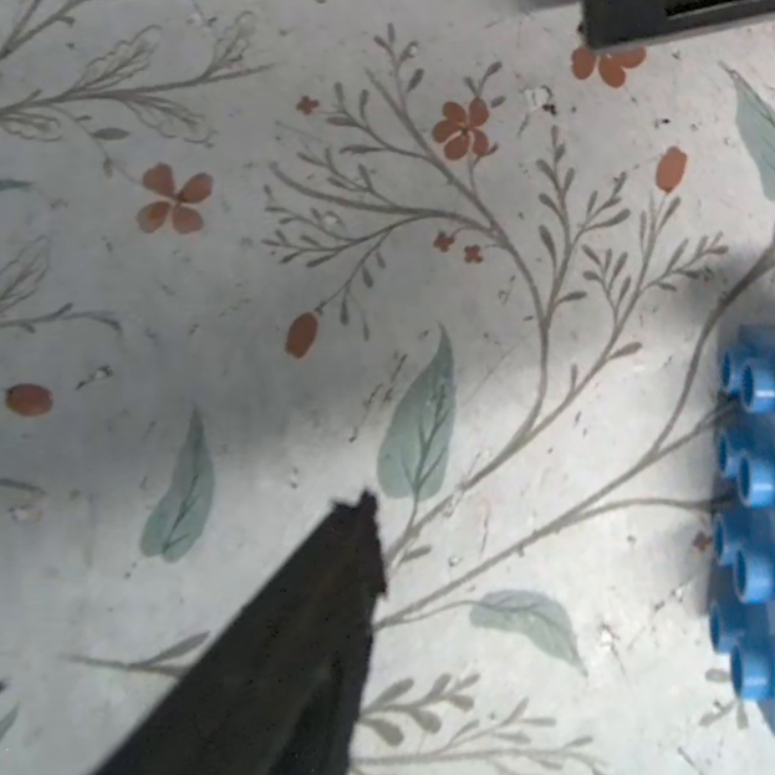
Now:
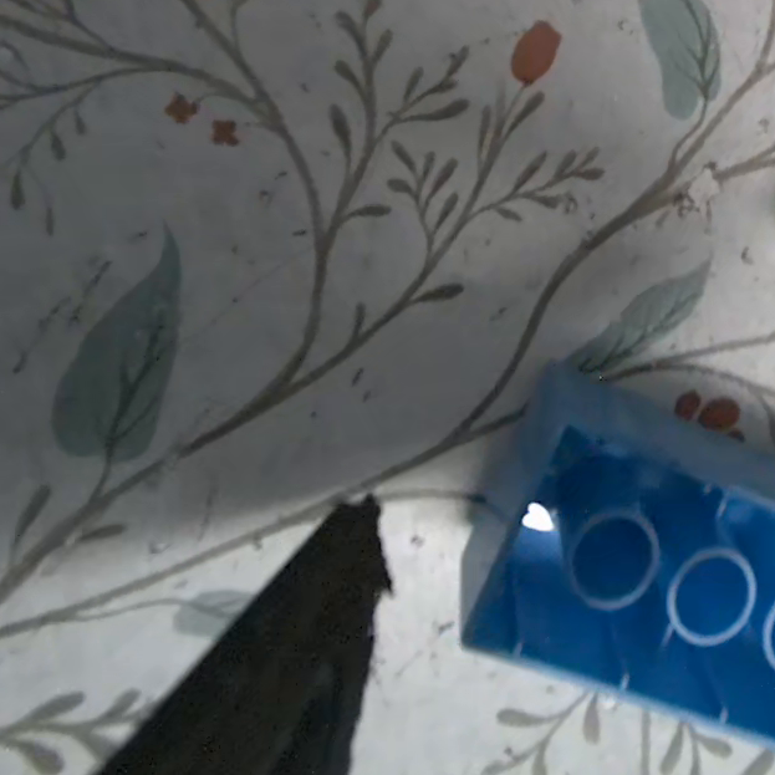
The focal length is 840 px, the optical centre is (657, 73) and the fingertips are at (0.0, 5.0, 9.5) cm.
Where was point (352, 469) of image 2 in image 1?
[581, 489]
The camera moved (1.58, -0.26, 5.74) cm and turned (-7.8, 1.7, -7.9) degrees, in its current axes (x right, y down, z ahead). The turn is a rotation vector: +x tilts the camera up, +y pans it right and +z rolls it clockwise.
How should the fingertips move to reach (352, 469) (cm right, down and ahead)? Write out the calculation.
Same point in image 1: (581, 489)
Lens distortion: small
Without the rotation = (581, 489) rotated by (7.8, -1.7, 7.9) degrees = (515, 341)
Disparity in x = 515 - 352 = 163 px
Pixels from centre = 515 - 657 = -142 px
Depth = (focal length · move right - pixels from centre · move ahead) / disparity = (840 · 1.58 - (-142) · 5.74) / 163 = (1327.2 - (-815.08)) / 163 = 2142.28 / 163 = 13.1 cm
Right of the camera ≈ -4.8 cm
Down from the camera ≈ 5.8 cm
Offset = (right, down, depth) - fingertips = (-4.8, 5.8, 13.1) - (0.0, 5.0, 9.5) = (-4.8, 0.8, 3.6) cm
Between the fingers? no
